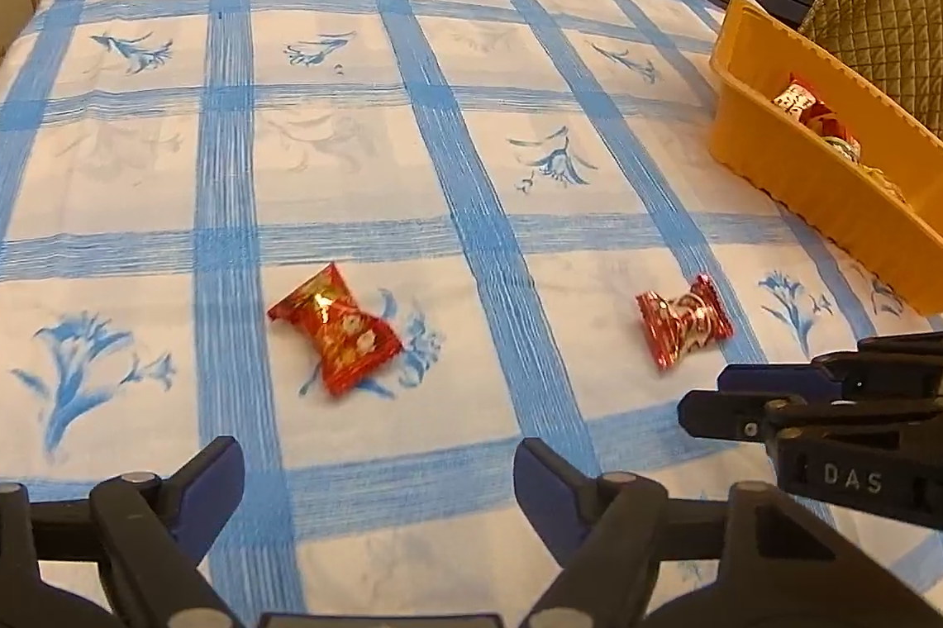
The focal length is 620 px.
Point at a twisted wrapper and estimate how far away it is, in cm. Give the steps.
Position in the image: (335, 326)
Opposite edges: (301, 285), (371, 375)
Apparent span = sqrt((371 - 301)^2 + (375 - 285)^2) = 114 px
True span ≈ 4.4 cm
Distance = focal length * true span / apparent span = 620 * 4.4 / 114 = 23.9 cm
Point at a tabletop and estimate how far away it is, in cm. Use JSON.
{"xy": [314, 163], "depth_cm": 29.7}
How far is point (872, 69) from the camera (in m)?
0.74
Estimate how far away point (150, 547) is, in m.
0.07
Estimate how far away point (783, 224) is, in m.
0.33
